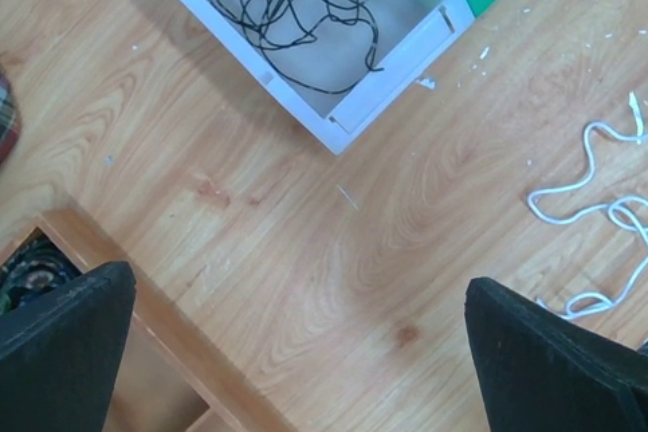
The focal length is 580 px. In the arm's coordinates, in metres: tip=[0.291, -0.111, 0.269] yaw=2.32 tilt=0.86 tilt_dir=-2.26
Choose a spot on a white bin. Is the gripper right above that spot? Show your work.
White bin: pixel (417, 4)
Spot straight below the gripper: (356, 226)
Offset right in the image ≈ 0.038 m
Offset up in the image ≈ 0.149 m
Image right, in the arm's axes = (cos(yaw), sin(yaw)) = (cos(2.32), sin(2.32)) = (-0.681, 0.732)
Image up, in the arm's axes = (-sin(yaw), cos(yaw)) = (-0.732, -0.681)
Move = offset right * image right + offset up * image up = 0.038 * (-0.681, 0.732) + 0.149 * (-0.732, -0.681) = (-0.135, -0.074) m
New position = tip + move = (0.291, -0.111) + (-0.135, -0.074) = (0.156, -0.185) m
Distance to move = sqrt((-0.135)^2 + (-0.074)^2) = 0.154 m
Lined up (within 0.02 m)? 0.154 >= 0.02, so no
